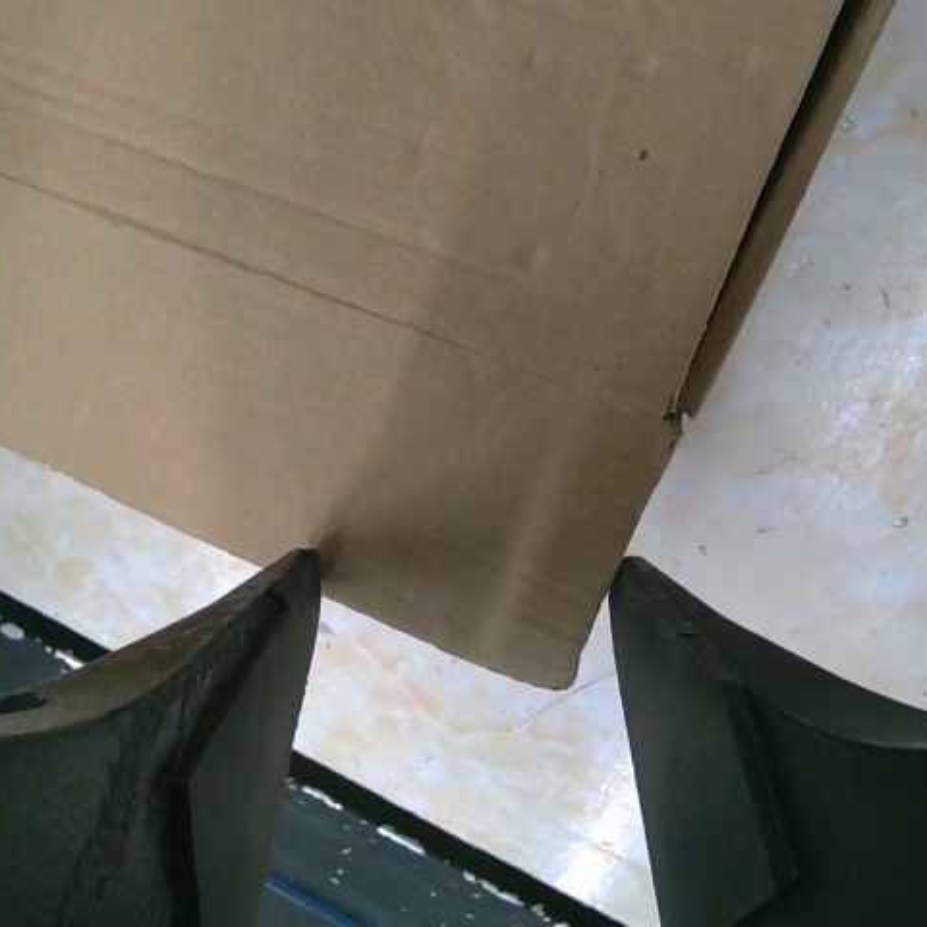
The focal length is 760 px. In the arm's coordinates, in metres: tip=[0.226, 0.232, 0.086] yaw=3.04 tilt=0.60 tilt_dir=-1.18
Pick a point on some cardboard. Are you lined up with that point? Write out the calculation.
Cardboard: pixel (352, 279)
Where the gripper would land if lowered vertically: (456, 572)
Error right in the picture ≈ -0.018 m
Error up in the picture ≈ 0.055 m
Picture right, in the arm's axes = (cos(yaw), sin(yaw)) = (cos(3.04), sin(3.04)) = (-0.995, 0.101)
Picture up, in the arm's axes = (-sin(yaw), cos(yaw)) = (-0.101, -0.995)
Move = error right * picture right + error up * picture up = -0.018 * (-0.995, 0.101) + 0.055 * (-0.101, -0.995) = (0.012, -0.057) m
Goal = tip + move = (0.226, 0.232) + (0.012, -0.057) = (0.238, 0.175) m
Distance to move = sqrt(0.012^2 + (-0.057)^2) = 0.058 m
Lined up (within 0.02 m)? 0.058 >= 0.02, so no
